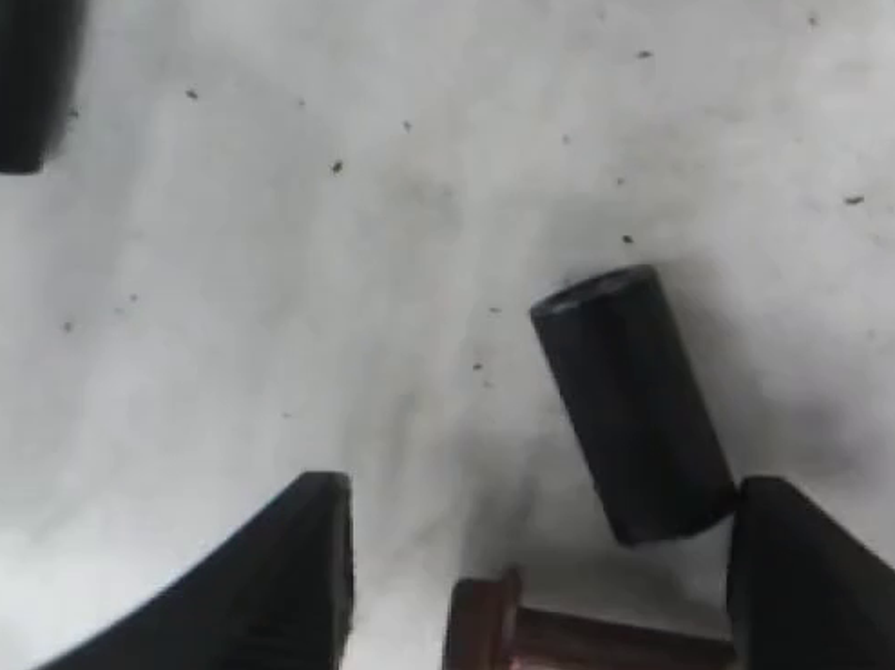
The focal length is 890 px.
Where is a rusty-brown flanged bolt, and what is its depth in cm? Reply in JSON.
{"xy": [500, 643], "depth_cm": 12.1}
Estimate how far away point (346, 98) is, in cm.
13.0
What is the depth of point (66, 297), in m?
0.139
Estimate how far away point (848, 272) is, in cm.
12.7
